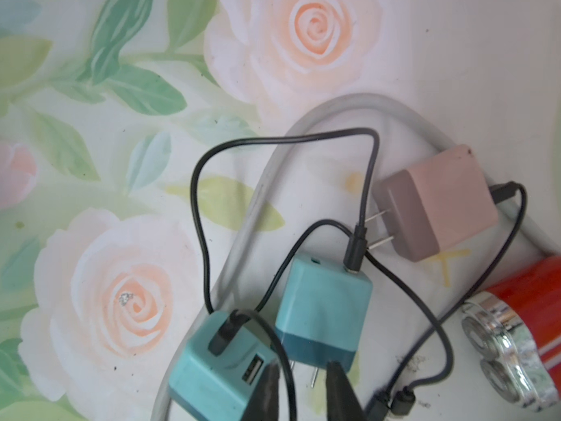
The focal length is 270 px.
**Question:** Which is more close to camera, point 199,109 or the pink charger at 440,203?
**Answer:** The pink charger at 440,203.

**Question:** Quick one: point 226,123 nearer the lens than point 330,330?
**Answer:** No.

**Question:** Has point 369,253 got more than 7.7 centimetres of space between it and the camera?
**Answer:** Yes.

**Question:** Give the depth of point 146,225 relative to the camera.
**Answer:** 15.4 centimetres.

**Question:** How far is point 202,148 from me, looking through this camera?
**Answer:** 15.2 centimetres.

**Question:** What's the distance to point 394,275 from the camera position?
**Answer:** 14.3 centimetres.

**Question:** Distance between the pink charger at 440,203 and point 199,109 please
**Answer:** 13.0 centimetres.

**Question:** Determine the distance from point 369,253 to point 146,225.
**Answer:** 12.1 centimetres.

